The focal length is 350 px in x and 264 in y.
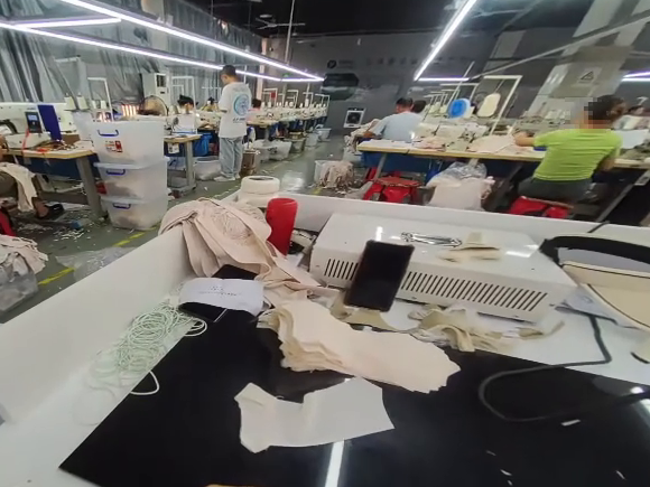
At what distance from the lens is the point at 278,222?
0.77 meters

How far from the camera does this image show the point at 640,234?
2.902 ft

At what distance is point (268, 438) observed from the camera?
1.062 ft

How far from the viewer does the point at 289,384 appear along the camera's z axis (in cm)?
49.0

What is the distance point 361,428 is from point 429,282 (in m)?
0.38

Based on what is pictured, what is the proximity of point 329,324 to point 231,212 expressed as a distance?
1.106ft

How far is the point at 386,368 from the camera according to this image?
482mm

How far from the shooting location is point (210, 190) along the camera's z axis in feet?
13.16

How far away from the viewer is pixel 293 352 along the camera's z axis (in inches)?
17.28

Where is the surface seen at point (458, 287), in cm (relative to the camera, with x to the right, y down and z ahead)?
(21.7, 10.7, 69.7)

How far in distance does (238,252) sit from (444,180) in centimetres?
291.2

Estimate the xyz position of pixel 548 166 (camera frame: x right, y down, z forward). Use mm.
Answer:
(1496, -692, 3279)

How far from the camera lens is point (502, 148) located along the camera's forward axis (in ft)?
12.08

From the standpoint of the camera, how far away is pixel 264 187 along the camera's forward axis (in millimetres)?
832

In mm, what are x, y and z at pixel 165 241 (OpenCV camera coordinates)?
(-271, -11, 559)

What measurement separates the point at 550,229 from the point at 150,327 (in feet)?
2.81
